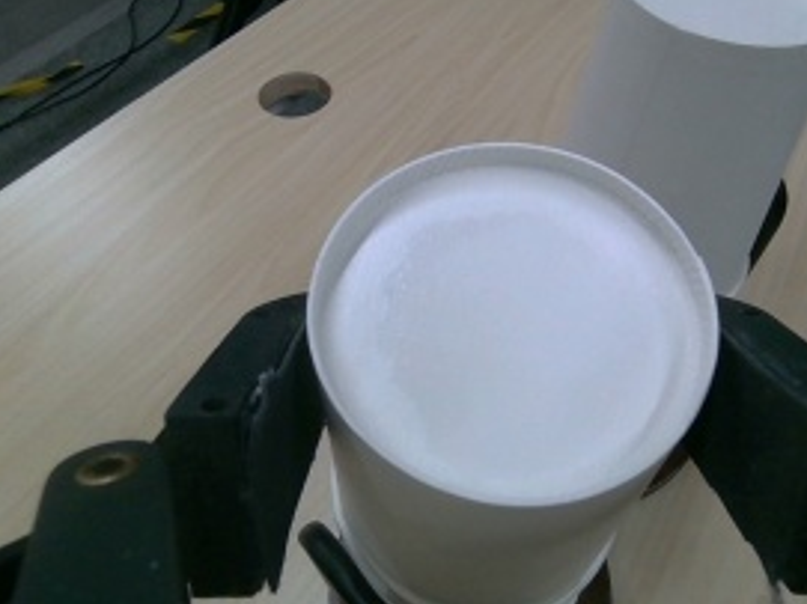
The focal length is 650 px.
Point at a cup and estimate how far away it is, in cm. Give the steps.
Position in the image: (728, 10)
Edge pixels: (595, 52), (796, 136)
Size in pixels = sqrt((796 - 595)**2 + (136 - 52)**2) = 218 px
Physical size ~ 5.2 cm
Distance from the camera = focal length * physical size / size in pixels = 650 * 5.2 / 218 = 15.5 cm
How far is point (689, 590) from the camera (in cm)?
25.7
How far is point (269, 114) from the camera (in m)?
0.42
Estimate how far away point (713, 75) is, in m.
0.14
